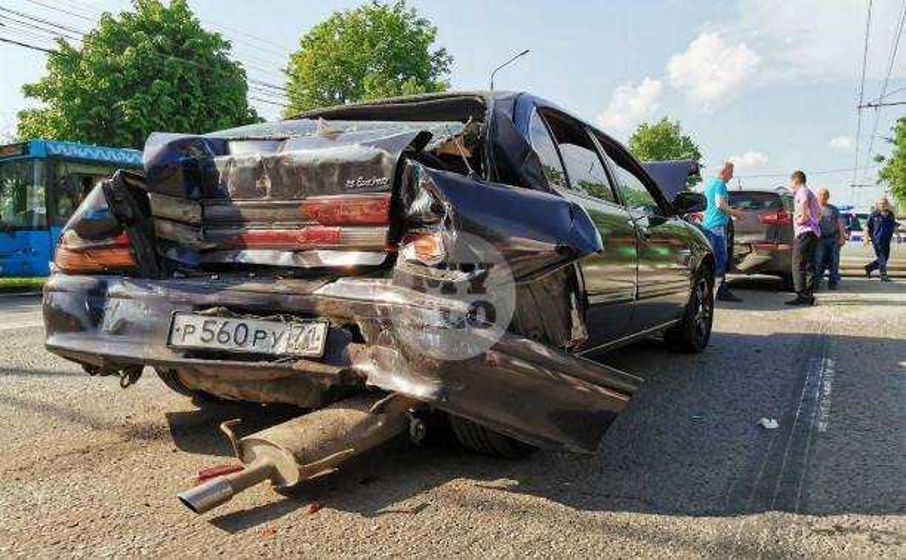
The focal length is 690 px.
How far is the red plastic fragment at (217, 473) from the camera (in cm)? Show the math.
Opposite edges: (192, 484), (243, 466)
Actual size: about 20.8 cm
Size in the image = sqrt((243 - 192)^2 + (484 - 466)^2) = 54 px
Depth = focal length * actual size / size in the image = 690 * 20.8 / 54 = 265.8 cm
